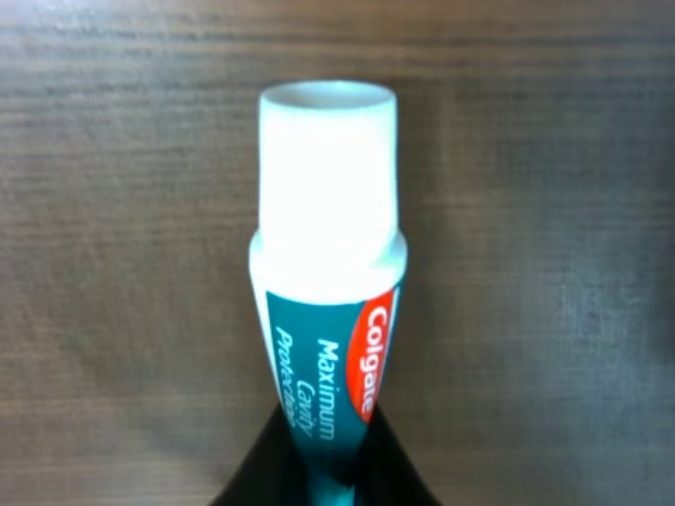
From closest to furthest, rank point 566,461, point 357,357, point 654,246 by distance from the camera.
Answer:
point 357,357, point 654,246, point 566,461

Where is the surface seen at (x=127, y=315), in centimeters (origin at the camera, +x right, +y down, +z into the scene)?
(-4.0, 1.2, 8.7)

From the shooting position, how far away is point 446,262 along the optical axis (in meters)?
0.083

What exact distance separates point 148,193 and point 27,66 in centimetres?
2.4

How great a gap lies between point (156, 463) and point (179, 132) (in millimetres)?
80

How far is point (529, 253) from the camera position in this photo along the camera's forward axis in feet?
0.271

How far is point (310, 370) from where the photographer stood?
2.46 inches

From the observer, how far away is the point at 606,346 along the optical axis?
9.3cm

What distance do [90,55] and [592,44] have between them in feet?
0.239

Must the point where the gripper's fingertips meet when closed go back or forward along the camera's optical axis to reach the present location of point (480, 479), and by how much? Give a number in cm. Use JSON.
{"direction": "forward", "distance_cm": 1.8}

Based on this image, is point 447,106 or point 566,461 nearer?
point 447,106

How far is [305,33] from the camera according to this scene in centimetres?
6.5

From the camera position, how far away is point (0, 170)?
73mm

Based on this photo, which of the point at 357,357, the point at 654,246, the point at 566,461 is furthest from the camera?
the point at 566,461

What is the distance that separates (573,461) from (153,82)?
122 mm

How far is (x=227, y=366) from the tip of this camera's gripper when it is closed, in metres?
0.023

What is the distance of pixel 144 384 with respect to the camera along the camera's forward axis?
0.313 ft

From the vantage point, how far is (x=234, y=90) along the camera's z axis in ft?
0.223

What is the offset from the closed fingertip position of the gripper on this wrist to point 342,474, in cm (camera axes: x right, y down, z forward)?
(0.3, 0.2, -2.1)

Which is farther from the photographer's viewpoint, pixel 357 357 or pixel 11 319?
pixel 11 319

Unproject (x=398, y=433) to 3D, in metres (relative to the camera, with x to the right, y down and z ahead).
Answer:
(0.014, 0.041, 0.104)

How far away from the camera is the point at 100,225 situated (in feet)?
0.256

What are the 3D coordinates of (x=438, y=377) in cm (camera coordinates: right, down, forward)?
(2.1, 2.6, 9.6)

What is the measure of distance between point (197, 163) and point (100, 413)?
0.064 m

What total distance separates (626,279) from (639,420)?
4.1 cm

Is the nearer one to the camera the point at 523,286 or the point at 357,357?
the point at 357,357

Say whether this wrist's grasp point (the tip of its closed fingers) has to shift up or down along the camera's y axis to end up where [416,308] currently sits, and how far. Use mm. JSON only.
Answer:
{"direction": "up", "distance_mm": 23}
